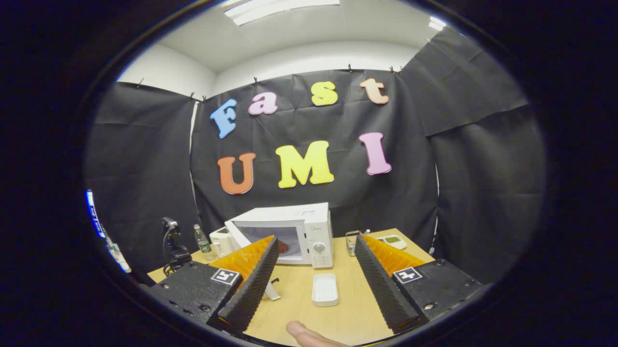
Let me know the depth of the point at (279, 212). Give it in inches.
roughly 26.5 inches

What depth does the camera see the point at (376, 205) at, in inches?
roughly 36.2 inches

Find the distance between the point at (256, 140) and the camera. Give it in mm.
roughly 1034 millimetres

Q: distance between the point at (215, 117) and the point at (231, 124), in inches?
roughly 9.9 inches

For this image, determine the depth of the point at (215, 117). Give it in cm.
roughly 108.5 centimetres

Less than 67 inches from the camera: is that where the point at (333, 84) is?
yes

